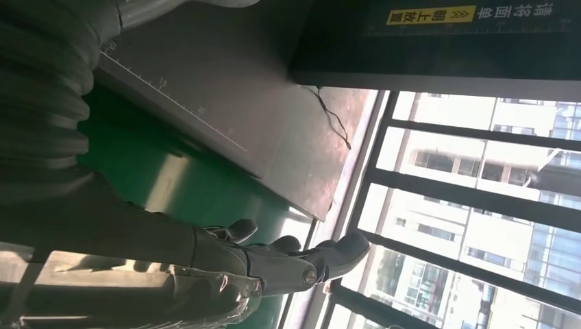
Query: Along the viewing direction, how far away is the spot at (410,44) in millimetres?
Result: 317
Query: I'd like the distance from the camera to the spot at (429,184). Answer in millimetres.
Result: 2659
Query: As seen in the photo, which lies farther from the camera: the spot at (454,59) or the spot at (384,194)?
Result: spot at (384,194)
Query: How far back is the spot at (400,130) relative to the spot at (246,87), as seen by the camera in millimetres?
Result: 2588
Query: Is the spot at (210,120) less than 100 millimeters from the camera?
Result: no
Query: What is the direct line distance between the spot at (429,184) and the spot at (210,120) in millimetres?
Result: 2722
